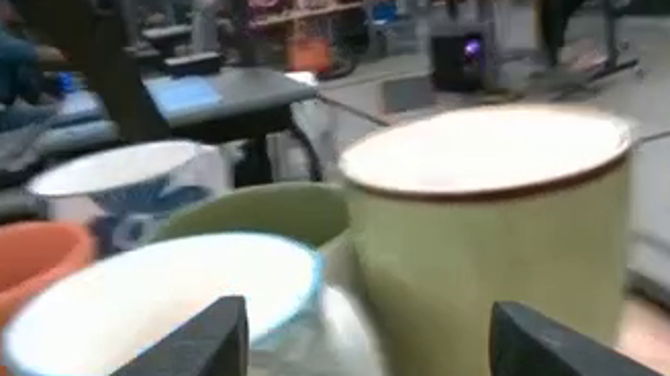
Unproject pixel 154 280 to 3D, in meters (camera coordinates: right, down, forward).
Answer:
(-0.052, 0.027, 0.186)

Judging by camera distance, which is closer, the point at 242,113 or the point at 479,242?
the point at 479,242

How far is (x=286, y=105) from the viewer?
48.36 inches

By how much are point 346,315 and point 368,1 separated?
5.383 metres

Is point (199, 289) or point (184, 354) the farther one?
point (199, 289)

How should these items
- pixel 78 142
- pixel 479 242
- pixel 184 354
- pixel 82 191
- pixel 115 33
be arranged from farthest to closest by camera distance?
pixel 78 142 > pixel 115 33 > pixel 82 191 > pixel 479 242 > pixel 184 354

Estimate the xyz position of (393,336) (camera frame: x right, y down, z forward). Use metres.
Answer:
(0.018, 0.046, 0.206)

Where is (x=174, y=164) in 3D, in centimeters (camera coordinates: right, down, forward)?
(-7.3, -1.0, 29.7)

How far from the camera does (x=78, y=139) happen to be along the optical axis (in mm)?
1089

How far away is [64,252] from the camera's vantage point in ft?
0.838

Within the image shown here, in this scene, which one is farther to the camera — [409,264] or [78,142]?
[78,142]

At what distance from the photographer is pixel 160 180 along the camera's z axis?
28.1 centimetres

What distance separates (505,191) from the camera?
0.174 metres

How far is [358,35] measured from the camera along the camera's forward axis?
5.441m

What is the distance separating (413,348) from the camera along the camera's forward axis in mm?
202

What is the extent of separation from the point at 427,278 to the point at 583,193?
0.047m

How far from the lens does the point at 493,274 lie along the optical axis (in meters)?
0.181

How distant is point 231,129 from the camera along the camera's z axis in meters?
1.202

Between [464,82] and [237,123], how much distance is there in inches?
161.38

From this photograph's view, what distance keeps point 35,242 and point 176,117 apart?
36.73 inches

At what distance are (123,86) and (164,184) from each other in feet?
1.269

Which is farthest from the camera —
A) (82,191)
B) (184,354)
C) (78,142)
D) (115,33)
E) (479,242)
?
(78,142)

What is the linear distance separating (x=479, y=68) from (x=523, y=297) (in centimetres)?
502.6
